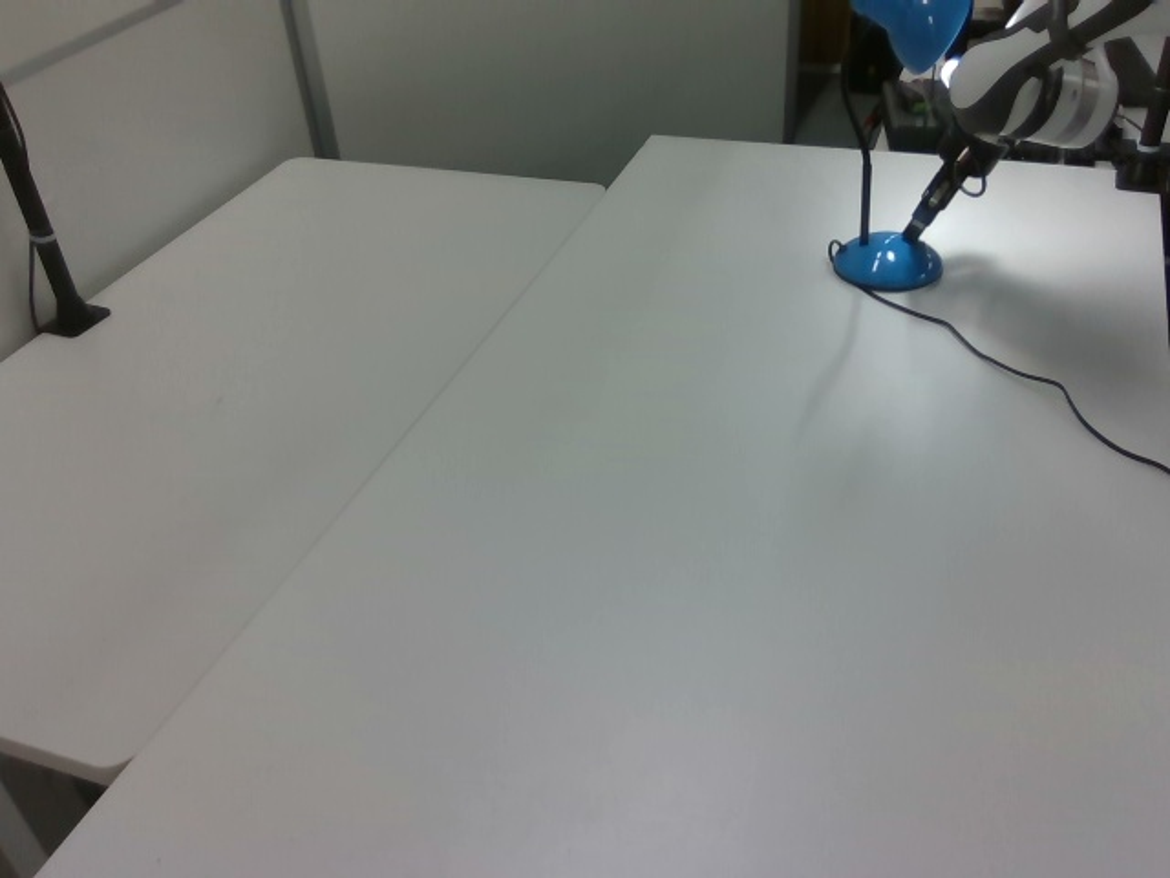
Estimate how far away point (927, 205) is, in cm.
136.4
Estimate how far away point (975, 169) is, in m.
1.34
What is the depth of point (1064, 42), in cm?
106.2
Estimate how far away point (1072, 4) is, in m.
1.06
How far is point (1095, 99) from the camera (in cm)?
116.1
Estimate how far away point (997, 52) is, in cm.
113.2
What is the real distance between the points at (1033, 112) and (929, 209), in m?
0.23
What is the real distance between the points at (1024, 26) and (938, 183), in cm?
27.3
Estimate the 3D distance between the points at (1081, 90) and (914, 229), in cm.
31.5
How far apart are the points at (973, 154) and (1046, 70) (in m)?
0.23
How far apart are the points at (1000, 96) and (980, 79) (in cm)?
2.8
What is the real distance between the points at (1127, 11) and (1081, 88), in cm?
14.6
